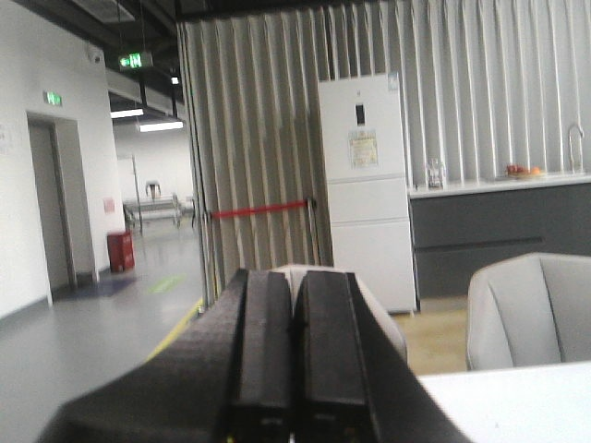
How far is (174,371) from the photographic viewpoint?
7.6 cm

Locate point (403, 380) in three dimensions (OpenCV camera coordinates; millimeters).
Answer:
(18, 30, 77)

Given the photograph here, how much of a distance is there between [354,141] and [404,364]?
3419mm

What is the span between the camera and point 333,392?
73 millimetres

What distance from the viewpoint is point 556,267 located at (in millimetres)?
1135

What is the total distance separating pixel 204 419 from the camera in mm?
66

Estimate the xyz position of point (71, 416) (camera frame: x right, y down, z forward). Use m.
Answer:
(-0.033, 0.031, 0.066)

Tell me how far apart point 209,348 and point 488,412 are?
0.838 meters

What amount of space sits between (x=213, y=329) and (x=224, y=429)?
0.022 meters

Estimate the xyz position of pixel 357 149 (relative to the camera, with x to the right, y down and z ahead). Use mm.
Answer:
(468, -395, 3443)

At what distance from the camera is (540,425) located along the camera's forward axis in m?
0.718

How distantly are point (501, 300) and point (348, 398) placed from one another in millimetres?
1159

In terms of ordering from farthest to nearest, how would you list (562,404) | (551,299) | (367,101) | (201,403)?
1. (367,101)
2. (551,299)
3. (562,404)
4. (201,403)

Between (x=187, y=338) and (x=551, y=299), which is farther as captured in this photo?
(x=551, y=299)

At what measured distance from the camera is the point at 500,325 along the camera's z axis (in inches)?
42.45

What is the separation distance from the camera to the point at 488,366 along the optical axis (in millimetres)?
1001

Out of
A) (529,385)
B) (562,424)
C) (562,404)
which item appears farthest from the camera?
(529,385)

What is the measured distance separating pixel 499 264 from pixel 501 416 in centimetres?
49.6

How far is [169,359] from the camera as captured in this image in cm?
7.8

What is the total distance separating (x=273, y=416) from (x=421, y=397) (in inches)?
0.94

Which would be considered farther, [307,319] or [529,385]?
[529,385]

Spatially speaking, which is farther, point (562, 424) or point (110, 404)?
point (562, 424)

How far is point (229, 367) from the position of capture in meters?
0.076
